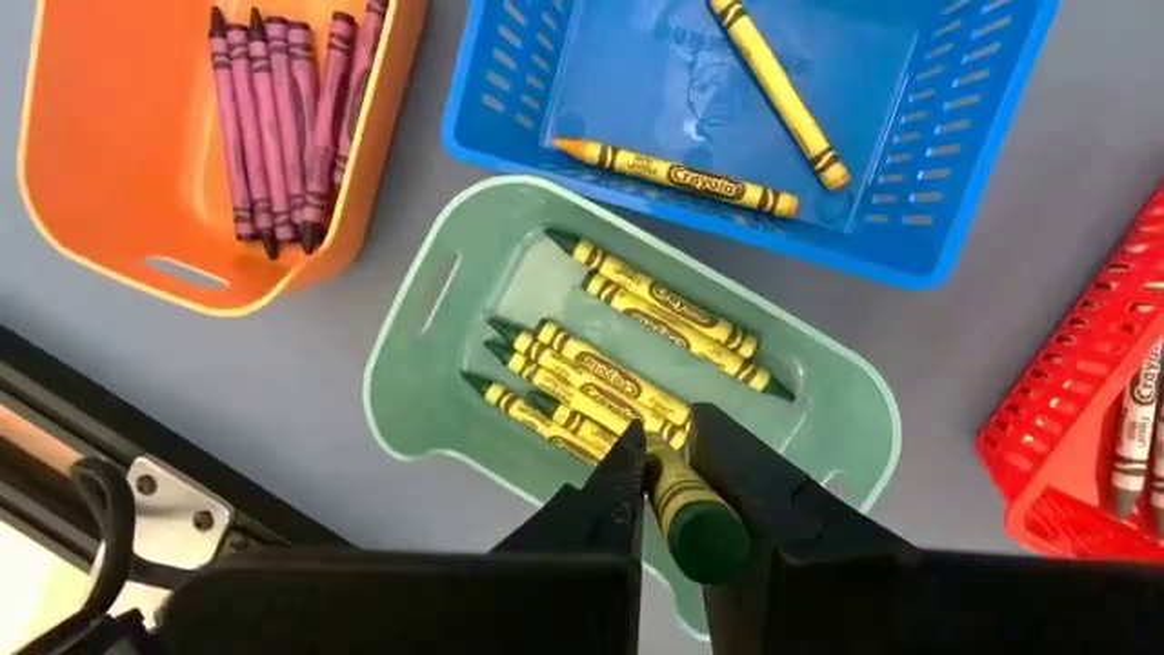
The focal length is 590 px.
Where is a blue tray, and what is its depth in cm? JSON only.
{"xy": [946, 173], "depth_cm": 16.8}
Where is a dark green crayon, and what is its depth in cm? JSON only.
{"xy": [693, 519], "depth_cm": 6.7}
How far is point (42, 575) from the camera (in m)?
0.281
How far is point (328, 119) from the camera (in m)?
0.224
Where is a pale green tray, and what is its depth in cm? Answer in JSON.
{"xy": [417, 337], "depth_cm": 20.2}
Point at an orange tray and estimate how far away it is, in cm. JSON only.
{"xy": [110, 201], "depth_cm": 21.7}
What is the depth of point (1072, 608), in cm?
3.5
